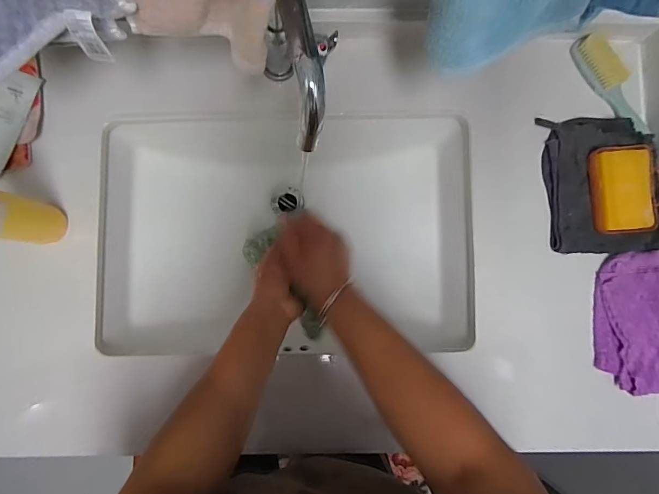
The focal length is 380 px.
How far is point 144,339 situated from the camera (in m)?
0.591

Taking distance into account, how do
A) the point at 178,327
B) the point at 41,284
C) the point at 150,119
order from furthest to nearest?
the point at 178,327
the point at 150,119
the point at 41,284

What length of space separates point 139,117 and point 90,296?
27.9 cm

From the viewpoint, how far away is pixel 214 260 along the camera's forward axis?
69.4 centimetres

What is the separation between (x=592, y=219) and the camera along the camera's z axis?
1.842 ft

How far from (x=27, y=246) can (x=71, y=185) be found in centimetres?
10.7

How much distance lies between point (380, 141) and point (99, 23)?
1.360 feet

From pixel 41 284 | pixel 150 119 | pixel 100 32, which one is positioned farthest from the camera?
pixel 150 119

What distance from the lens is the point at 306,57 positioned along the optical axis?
0.997ft

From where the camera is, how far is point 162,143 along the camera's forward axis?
605 mm

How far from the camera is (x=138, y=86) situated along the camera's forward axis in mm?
541

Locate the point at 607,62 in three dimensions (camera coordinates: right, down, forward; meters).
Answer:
(0.385, -0.258, 0.574)

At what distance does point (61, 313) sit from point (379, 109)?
1.818ft

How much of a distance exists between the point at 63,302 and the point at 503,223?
2.461ft

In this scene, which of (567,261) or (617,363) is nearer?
(617,363)

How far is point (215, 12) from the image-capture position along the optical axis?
1.074 ft

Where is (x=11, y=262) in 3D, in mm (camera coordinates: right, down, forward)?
(-449, 22, 498)

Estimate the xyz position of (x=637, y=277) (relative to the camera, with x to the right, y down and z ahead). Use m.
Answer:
(0.407, 0.041, 0.552)

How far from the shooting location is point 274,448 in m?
0.516

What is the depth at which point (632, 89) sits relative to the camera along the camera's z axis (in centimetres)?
61.3

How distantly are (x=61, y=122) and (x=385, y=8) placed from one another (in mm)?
477

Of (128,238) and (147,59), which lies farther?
(128,238)

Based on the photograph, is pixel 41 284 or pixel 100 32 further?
pixel 41 284
